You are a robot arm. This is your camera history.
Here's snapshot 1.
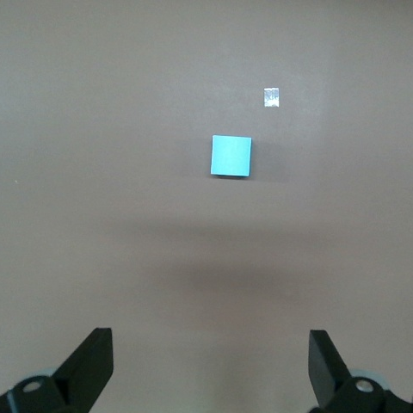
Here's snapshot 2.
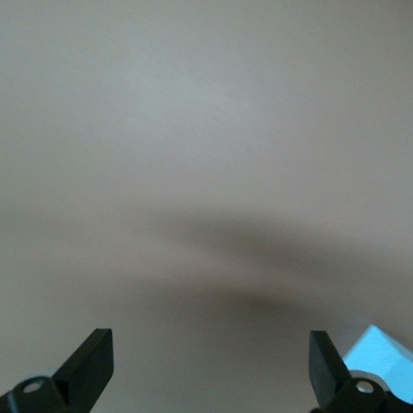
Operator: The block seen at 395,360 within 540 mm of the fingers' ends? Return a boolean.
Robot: True
